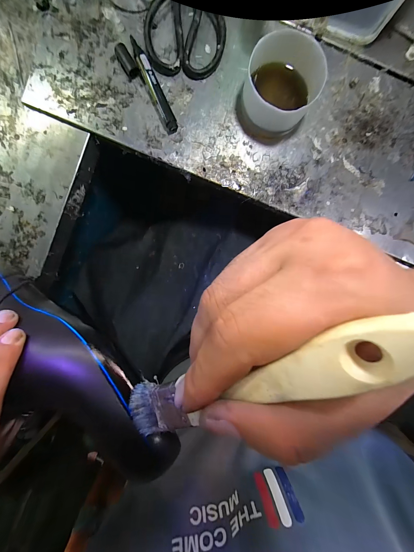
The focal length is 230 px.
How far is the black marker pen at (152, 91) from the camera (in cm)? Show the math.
Edge pixels: (130, 36), (174, 133)
Physical size across the view ≈ 14.4 cm
Size in the image = √((174 - 130)² + (133 - 36)²) = 107 px
Distance = focal length × physical size / size in the image = 230 × 14.4 / 107 = 31.0 cm
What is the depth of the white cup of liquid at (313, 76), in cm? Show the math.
Edge pixels: (284, 28), (284, 133)
Physical size across the view ≈ 13.7 cm
Size in the image = 133 - 28 = 105 px
Distance = focal length × physical size / size in the image = 230 × 13.7 / 105 = 30.0 cm
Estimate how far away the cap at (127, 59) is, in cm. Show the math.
Edge pixels: (116, 44), (136, 77)
Physical size across the view ≈ 5.2 cm
Size in the image = √((136 - 116)² + (77 - 44)²) = 39 px
Distance = focal length × physical size / size in the image = 230 × 5.2 / 39 = 30.7 cm
